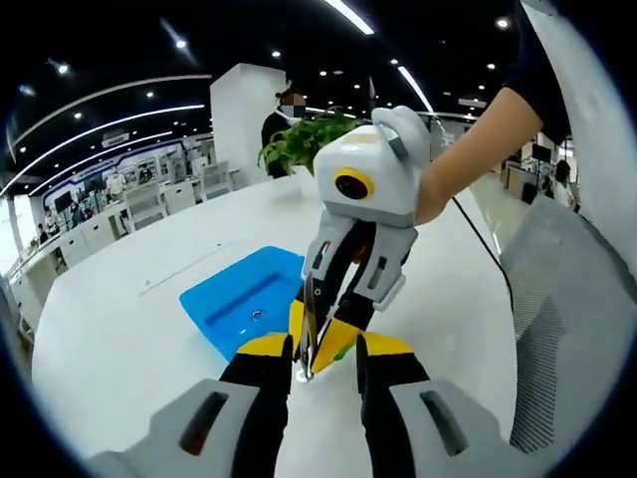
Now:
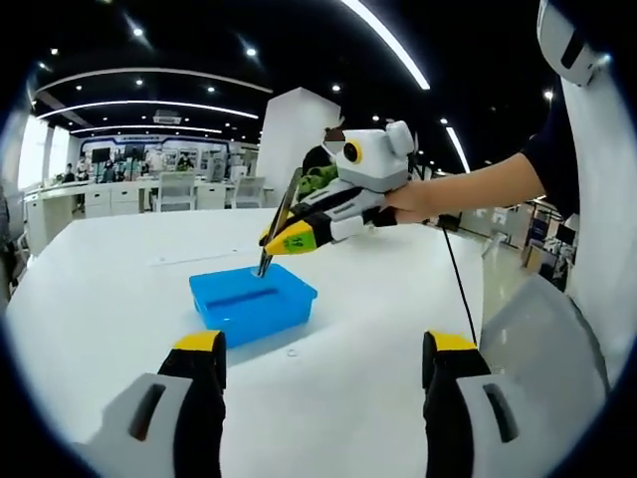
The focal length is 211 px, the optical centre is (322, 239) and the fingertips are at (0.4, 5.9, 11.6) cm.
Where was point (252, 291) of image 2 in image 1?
[252, 286]
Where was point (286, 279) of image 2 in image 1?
[283, 259]
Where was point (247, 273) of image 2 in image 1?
[241, 267]
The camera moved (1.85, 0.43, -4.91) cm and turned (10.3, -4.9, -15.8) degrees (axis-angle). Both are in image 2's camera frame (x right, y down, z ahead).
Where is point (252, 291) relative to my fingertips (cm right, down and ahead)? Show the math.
Same point in image 1: (252, 286)
Lens distortion: too large to triangulate
Depth ~ 35.0 cm
Right of the camera ~ -12.4 cm
Down from the camera ~ 9.2 cm
From the fingertips = (right, down, depth) - fingertips = (-12.4, 9.2, 35.0) - (0.4, 5.9, 11.6) = (-12.8, 3.3, 23.4) cm
Between the fingers? no
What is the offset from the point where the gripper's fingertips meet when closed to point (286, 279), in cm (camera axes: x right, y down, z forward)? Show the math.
Same point in image 1: (283, 259)
Lens distortion: small
Without the rotation = (283, 259) rotated by (-10.3, 4.9, 15.8) degrees = (291, 288)
Parallax in y = 288 - 279 = 9 px, too small to triangulate
Depth ~ 35.6 cm
Right of the camera ~ -6.3 cm
Down from the camera ~ 6.9 cm
From the fingertips = (right, down, depth) - fingertips = (-6.3, 6.9, 35.6) - (0.4, 5.9, 11.6) = (-6.7, 1.0, 24.0) cm
Between the fingers? no
